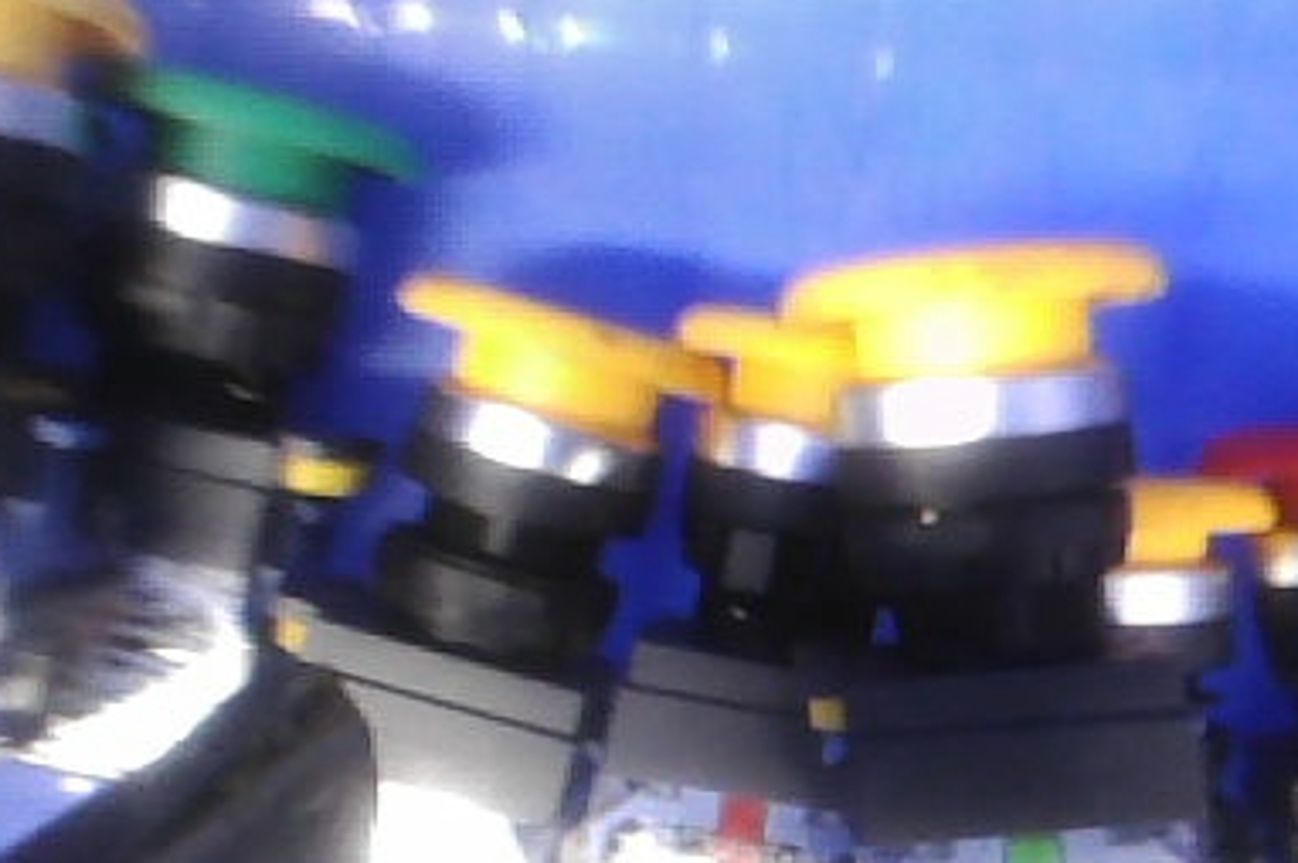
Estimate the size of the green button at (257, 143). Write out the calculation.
Actual span ≈ 2.6 cm
Opposite edges: (154, 118), (398, 179)
Span in pixels = √((398 − 154)² + (179 − 118)²) = 252 px
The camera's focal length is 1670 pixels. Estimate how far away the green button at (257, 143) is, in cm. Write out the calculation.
Depth = focal length × actual span ÷ span in pixels = 1670 × 2.6 ÷ 252 = 17.2 cm
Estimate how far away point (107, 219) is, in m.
0.179
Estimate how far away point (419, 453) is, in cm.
18.4
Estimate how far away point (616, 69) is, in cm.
21.5
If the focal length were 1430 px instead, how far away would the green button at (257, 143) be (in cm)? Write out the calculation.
Depth = focal length × actual span ÷ span in pixels = 1430 × 2.6 ÷ 252 = 14.8 cm
